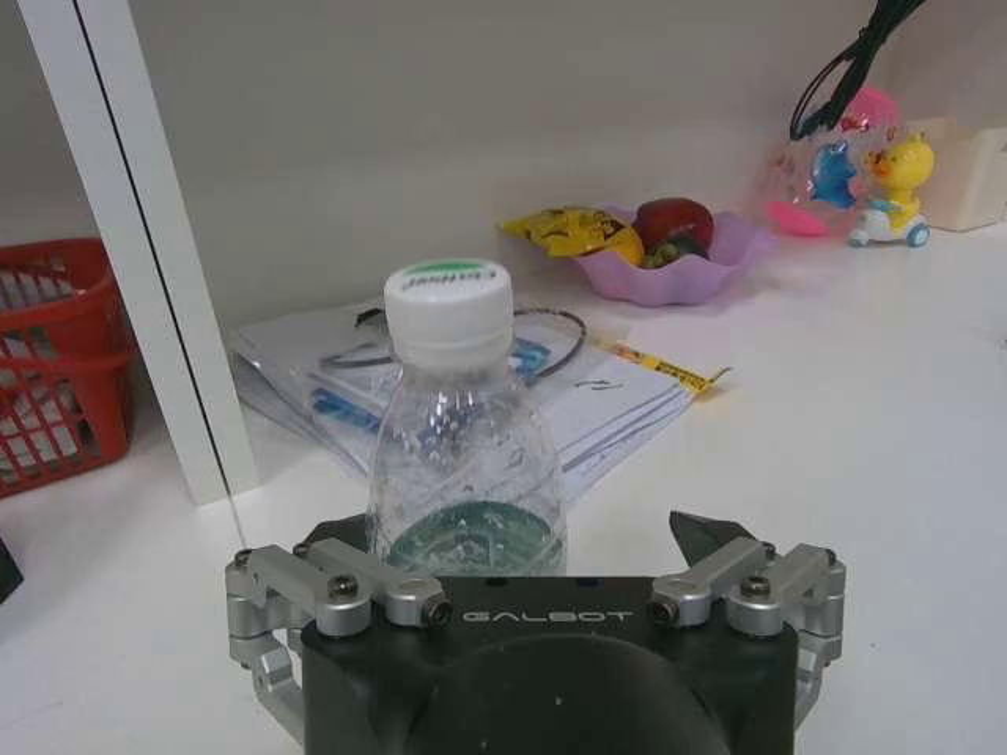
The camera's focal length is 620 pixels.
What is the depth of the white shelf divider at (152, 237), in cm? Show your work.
True size ≈ 3.8 cm
Edges: (108, 254), (189, 225)
Size in the image = √((189 - 108)² + (254 - 225)²) = 86 px
Distance = focal length · true size / size in the image = 620 · 3.8 / 86 = 27.4 cm
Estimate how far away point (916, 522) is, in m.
0.325
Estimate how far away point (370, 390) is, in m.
0.386
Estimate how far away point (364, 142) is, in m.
0.551
